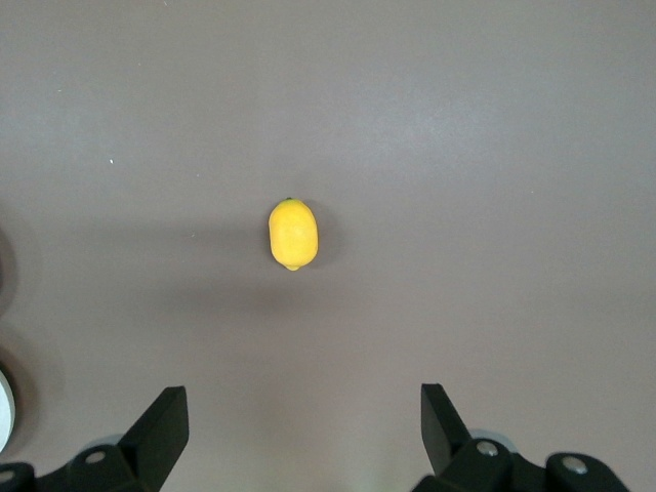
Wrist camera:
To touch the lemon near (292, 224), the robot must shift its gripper three centimetres left, five centimetres up and thirty-two centimetres forward.
